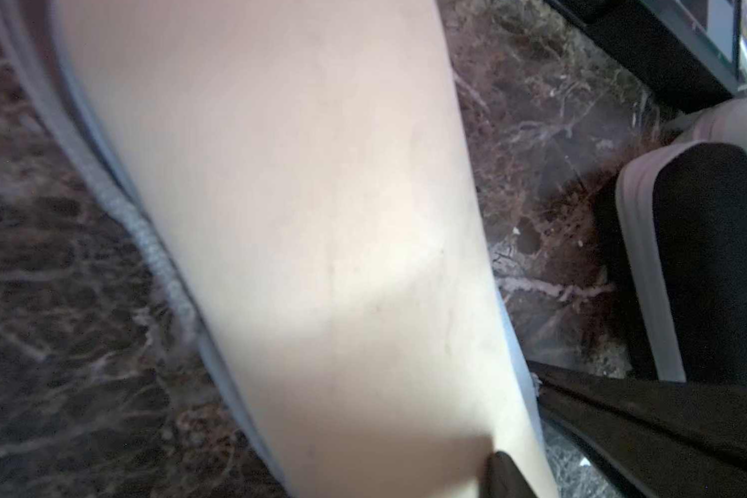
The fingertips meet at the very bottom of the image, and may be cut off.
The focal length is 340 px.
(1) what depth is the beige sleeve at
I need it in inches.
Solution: Roughly 2.3 in from the viewpoint.
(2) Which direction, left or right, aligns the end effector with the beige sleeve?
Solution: Hmm, left.
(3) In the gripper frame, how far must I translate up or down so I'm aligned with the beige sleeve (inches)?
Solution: 3.4 in up in the wrist view.
